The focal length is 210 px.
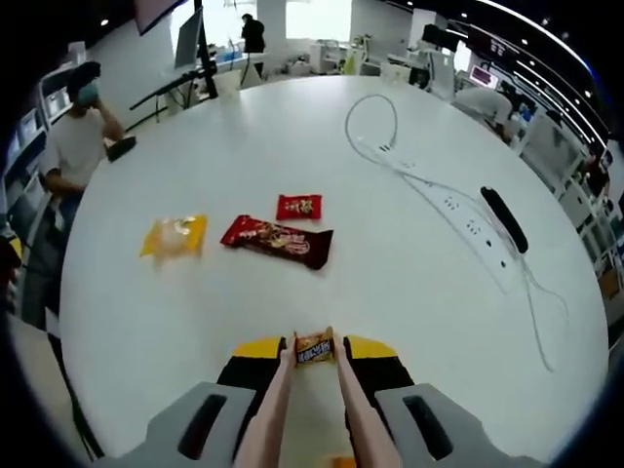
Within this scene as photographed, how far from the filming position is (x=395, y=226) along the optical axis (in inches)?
7.76

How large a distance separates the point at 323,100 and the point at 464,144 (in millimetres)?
334

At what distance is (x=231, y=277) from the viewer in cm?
16.4

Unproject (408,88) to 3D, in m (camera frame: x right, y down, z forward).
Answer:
(0.355, -0.588, 0.570)

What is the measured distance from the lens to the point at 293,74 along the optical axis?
3262 millimetres

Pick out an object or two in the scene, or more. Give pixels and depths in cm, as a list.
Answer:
- small orange-and-brown wrapped candy (314, 347): 12.0 cm
- round white table (409, 292): 15.9 cm
- long dark-red snack bar wrapper (279, 241): 16.9 cm
- yellow crinkled packet (175, 235): 16.7 cm
- small red square packet (298, 207): 19.3 cm

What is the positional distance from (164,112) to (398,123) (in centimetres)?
427.2

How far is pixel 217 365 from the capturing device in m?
0.123

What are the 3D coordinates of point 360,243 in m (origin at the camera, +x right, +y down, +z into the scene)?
(0.041, 0.001, 0.185)

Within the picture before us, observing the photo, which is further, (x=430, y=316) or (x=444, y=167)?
(x=444, y=167)

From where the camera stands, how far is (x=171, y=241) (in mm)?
164

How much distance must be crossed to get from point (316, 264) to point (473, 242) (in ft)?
0.609

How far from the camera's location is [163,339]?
128mm

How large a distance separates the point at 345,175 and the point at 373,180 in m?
0.035

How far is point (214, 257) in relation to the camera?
173 mm

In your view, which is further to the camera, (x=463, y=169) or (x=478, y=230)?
(x=463, y=169)

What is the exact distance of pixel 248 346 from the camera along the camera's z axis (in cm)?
8.5
